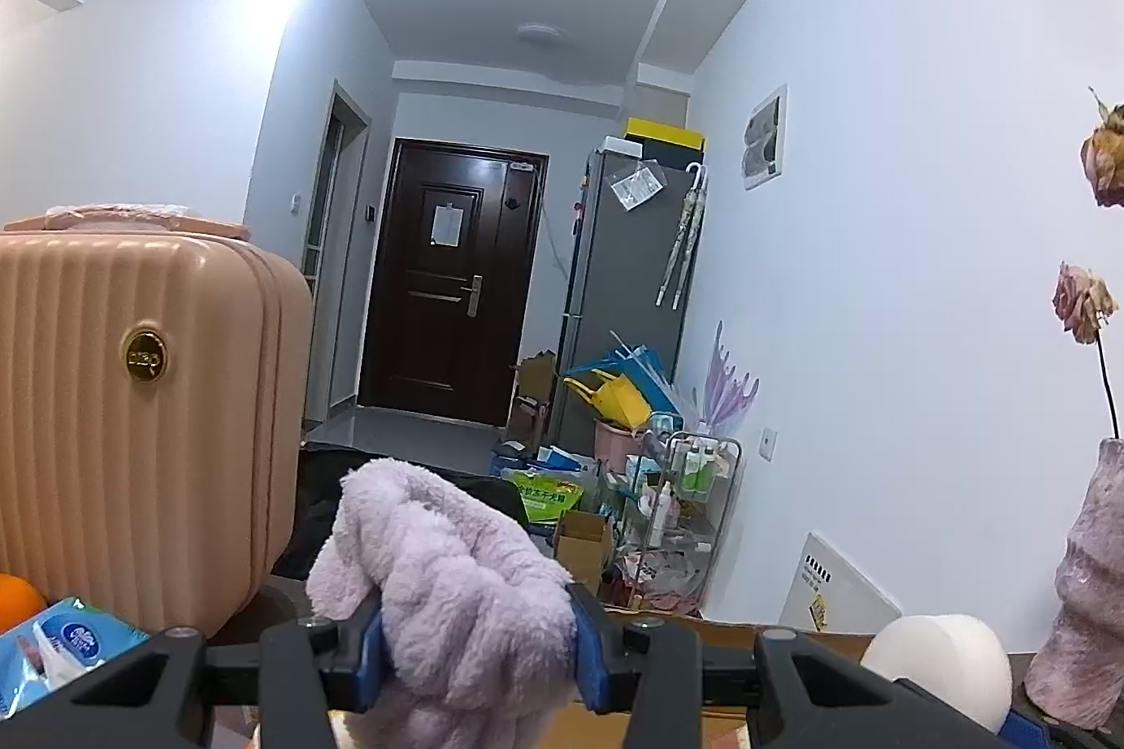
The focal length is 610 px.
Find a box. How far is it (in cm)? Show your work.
Location: (583, 540)
Edges: (554, 541), (608, 559)
Size in the image = √((608 − 554)² + (559 − 541)²) = 57 px
Real size ≈ 19.1 cm
Depth = focal length × real size ÷ size in the image = 610 × 19.1 ÷ 57 = 204.4 cm
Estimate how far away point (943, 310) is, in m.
0.857
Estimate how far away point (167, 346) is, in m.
0.262
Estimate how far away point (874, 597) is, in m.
0.964
